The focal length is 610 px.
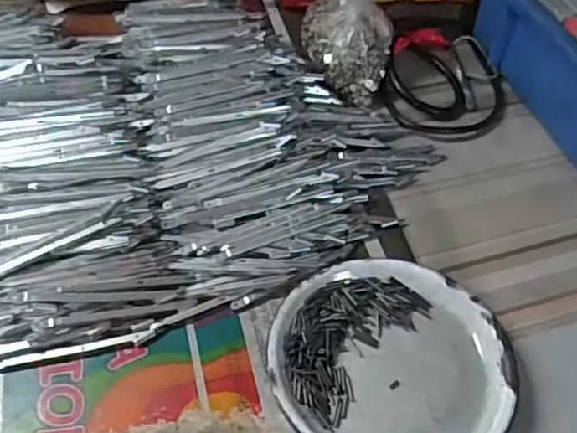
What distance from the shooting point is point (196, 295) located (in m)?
0.36

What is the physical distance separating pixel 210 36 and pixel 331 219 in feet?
0.62

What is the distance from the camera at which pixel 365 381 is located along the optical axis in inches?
13.08

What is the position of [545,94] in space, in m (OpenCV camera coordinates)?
(0.202, -0.095, 0.489)

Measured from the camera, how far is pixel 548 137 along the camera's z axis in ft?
1.61

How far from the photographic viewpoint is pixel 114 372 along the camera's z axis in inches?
12.99

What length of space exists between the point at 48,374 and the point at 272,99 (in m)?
0.23

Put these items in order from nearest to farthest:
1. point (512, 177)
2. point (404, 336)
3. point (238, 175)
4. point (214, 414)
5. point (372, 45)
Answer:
1. point (214, 414)
2. point (404, 336)
3. point (238, 175)
4. point (512, 177)
5. point (372, 45)

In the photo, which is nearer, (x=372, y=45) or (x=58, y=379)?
(x=58, y=379)

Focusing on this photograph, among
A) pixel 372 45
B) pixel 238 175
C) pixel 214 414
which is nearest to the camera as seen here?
pixel 214 414

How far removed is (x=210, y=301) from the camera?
36.1cm

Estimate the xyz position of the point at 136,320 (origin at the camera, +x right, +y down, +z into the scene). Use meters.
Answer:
(-0.087, 0.060, 0.347)

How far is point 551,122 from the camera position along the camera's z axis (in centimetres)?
49.0

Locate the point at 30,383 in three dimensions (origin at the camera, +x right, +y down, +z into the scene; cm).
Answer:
(-13.9, 9.0, 32.1)

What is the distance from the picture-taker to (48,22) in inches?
20.56

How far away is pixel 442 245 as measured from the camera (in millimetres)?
413

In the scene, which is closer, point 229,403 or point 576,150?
point 229,403

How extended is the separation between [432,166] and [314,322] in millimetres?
178

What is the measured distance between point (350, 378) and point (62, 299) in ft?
0.55

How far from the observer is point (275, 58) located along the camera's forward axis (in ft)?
1.49

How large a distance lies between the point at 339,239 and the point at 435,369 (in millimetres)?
102

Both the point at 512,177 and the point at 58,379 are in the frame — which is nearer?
the point at 58,379

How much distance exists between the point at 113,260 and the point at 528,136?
338 millimetres
